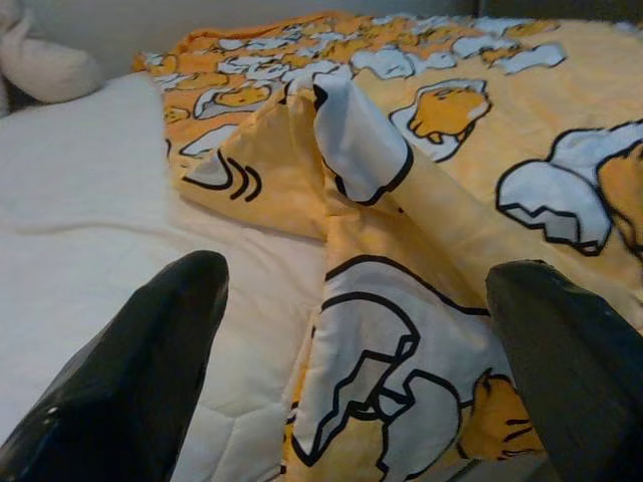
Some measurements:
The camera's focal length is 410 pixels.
- Give a pixel on the blanket, and its distance along the optical axis in m. Answer N/A if you can't see it.
- (352, 141), 0.28 m
- What's the camera's distance to the point at (311, 339)? No need to be exact.
- 0.31 m
- Find the distance between the point at (260, 58) and the camera. No need to be exact.
- 1.02 m
